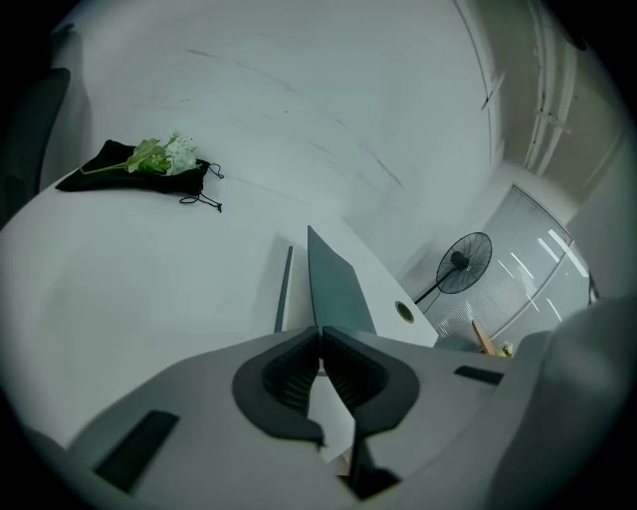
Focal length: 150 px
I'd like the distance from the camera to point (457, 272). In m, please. Approximately 1.331 meters.
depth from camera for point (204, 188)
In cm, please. Approximately 28.5 centimeters.
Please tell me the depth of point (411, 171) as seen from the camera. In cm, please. Approximately 66.7 centimeters.
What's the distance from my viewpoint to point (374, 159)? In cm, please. Approximately 54.8 centimeters.
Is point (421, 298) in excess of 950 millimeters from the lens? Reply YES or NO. YES.
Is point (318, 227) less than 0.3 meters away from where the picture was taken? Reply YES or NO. NO.
